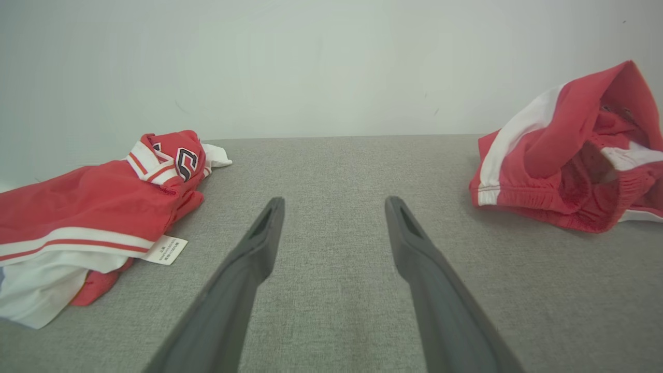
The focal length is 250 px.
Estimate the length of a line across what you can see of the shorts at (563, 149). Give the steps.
Real size: about 13.5 cm
Edges: (554, 88), (577, 230)
Size in the image = sqrt((577 - 554)^2 + (230 - 88)^2) = 144 px
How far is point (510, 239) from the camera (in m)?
0.220
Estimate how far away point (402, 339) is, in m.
0.160
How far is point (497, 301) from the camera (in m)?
0.176
